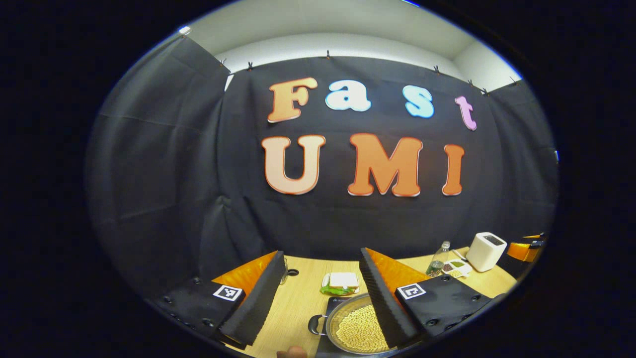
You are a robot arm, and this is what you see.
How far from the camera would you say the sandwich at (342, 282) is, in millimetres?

approximately 438 millimetres

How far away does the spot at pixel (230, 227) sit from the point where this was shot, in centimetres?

approximately 68.4 centimetres

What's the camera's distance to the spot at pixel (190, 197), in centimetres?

approximately 49.1 centimetres

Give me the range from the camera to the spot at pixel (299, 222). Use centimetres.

approximately 72.4 centimetres

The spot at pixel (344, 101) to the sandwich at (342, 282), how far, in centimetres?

approximately 87.0 centimetres

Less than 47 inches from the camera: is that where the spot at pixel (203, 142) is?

yes

